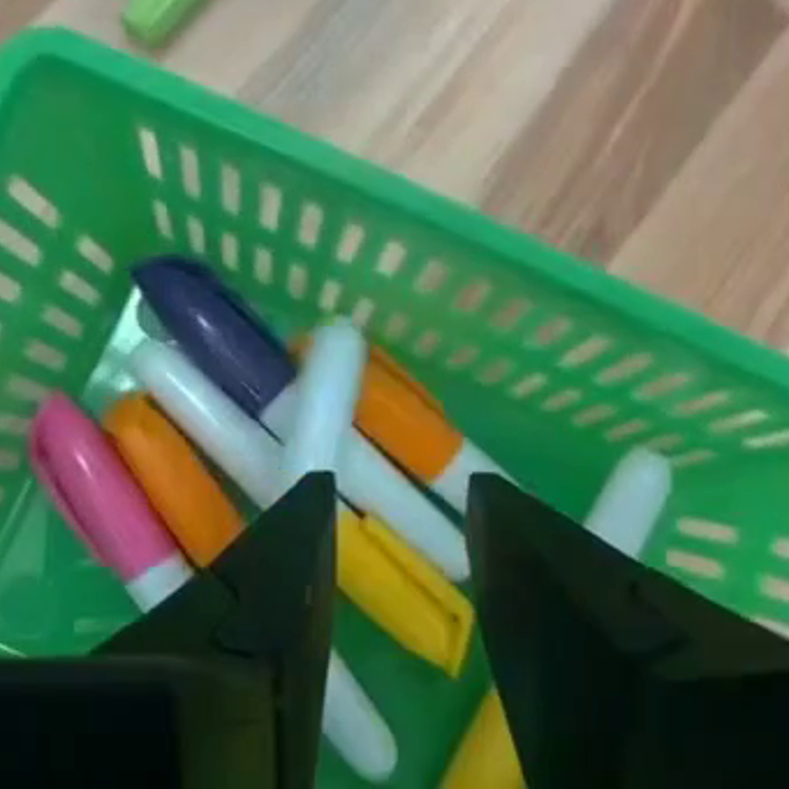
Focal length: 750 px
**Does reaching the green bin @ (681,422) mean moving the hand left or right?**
right

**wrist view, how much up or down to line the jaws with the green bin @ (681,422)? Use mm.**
4 up

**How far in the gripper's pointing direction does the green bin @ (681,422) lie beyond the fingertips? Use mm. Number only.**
23

